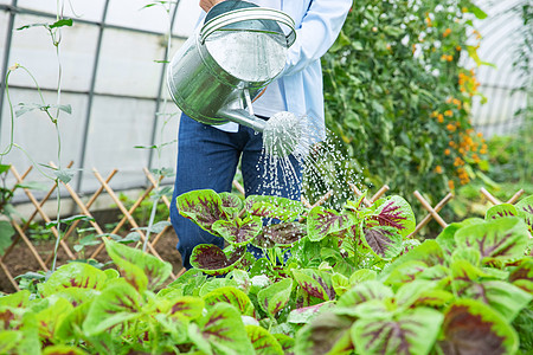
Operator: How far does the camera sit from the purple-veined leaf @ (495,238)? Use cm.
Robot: 144.0 centimeters
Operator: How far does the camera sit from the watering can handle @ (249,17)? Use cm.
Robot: 186.1 centimeters
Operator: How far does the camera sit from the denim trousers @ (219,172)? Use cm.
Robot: 259.7 centimeters
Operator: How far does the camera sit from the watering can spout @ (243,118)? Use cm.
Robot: 201.0 centimeters
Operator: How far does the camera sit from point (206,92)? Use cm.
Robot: 214.0 centimeters
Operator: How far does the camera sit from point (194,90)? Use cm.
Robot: 215.9 centimeters
